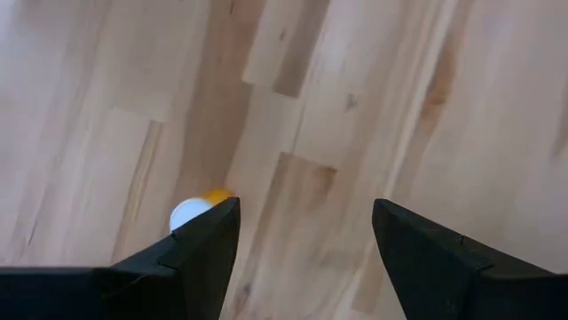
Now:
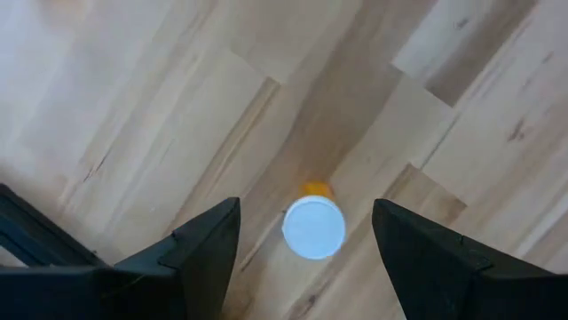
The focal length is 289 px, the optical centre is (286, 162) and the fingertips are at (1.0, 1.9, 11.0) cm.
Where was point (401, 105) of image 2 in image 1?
[260, 109]
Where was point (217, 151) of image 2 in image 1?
[130, 192]
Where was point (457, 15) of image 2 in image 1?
[277, 31]
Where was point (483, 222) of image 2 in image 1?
[353, 181]
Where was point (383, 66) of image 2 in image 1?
[236, 84]
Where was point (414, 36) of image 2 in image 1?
[251, 55]
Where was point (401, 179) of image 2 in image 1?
[280, 165]
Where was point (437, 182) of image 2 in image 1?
[309, 159]
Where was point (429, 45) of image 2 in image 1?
[264, 59]
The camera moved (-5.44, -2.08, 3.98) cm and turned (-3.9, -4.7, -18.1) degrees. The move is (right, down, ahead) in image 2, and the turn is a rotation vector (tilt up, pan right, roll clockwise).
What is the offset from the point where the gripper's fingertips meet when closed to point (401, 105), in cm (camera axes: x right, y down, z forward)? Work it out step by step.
In image 1: (260, 109)
Lens distortion: small
Without the rotation = (260, 109) rotated by (3.9, 4.7, 18.1) degrees = (304, 87)
Parallax in x = 304 − 401 = -97 px
Pixels from centre = 304 − 286 = 18 px
Depth = (focal length × move right − pixels from centre × move ahead) ÷ parallax = (289 × (-5.44) − 18 × 3.98) ÷ (-97) = (-1572.16 − 71.64) ÷ (-97) = -1643.8 ÷ (-97) = 16.9 cm
Right of the camera = (x − centre x) × depth ÷ focal length = (401 − 286) × 16.9 ÷ 289 = 6.7 cm
Down from the camera = (y − centre y) × depth ÷ focal length = (105 − 162) × 16.9 ÷ 289 = -3.3 cm
Offset = (right, down, depth) − fingertips = (6.7, -3.3, 16.9) − (1.0, 1.9, 11.0) = (5.7, -5.2, 5.9) cm
Would the fingertips close on that exact spot? no
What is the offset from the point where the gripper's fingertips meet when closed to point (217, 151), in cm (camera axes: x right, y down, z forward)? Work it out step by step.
In image 1: (130, 192)
Lens distortion: small
Without the rotation = (130, 192) rotated by (3.9, 4.7, 18.1) degrees = (160, 127)
Parallax in x = 160 − 217 = -57 px
Pixels from centre = 160 − 286 = -126 px
Depth = (focal length × move right − pixels from centre × move ahead) ÷ parallax = (289 × (-5.44) − (-126) × 3.98) ÷ (-57) = (-1572.16 − (-501.48)) ÷ (-57) = -1070.68 ÷ (-57) = 18.8 cm
Right of the camera = (x − centre x) × depth ÷ focal length = (217 − 286) × 18.8 ÷ 289 = -4.5 cm
Down from the camera = (y − centre y) × depth ÷ focal length = (151 − 162) × 18.8 ÷ 289 = -0.7 cm
Offset = (right, down, depth) − fingertips = (-4.5, -0.7, 18.8) − (1.0, 1.9, 11.0) = (-5.5, -2.6, 7.8) cm
Would the fingertips close on that exact spot? no
